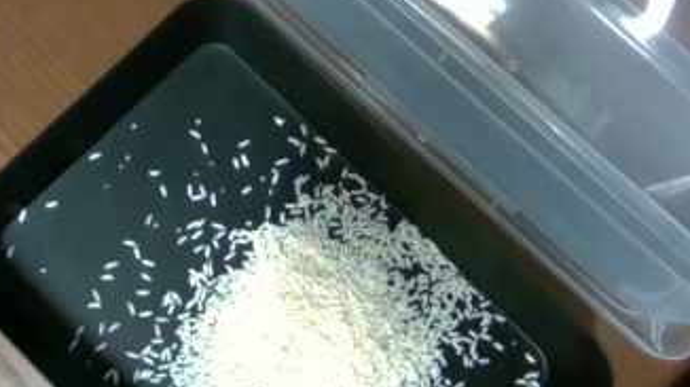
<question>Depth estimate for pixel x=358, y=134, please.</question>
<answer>Depth: 357 mm.</answer>
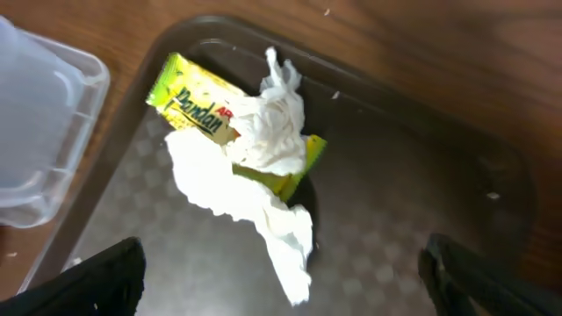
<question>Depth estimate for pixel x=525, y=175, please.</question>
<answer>Depth: 208 mm.</answer>
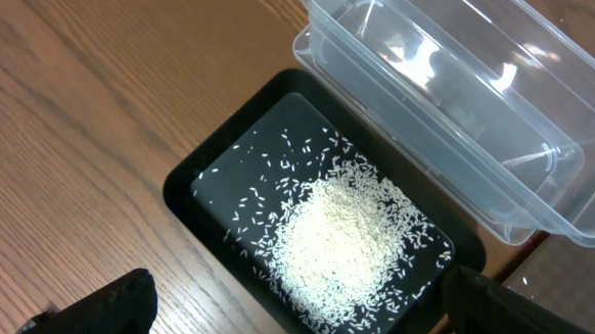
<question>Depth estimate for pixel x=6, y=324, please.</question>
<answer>Depth: 315 mm.</answer>
